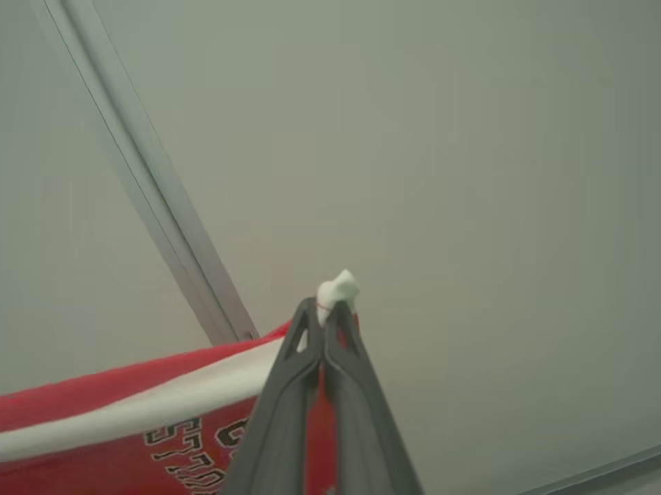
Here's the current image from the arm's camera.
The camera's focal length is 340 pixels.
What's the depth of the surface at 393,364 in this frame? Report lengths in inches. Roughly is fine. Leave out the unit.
18

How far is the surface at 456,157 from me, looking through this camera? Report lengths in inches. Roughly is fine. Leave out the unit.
17

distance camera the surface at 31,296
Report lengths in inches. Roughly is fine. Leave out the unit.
17

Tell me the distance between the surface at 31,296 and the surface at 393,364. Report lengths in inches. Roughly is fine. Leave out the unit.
20

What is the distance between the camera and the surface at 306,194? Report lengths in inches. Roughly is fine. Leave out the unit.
17

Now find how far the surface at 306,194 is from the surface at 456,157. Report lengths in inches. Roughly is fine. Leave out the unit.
7

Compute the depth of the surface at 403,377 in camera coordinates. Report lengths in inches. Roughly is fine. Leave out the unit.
18

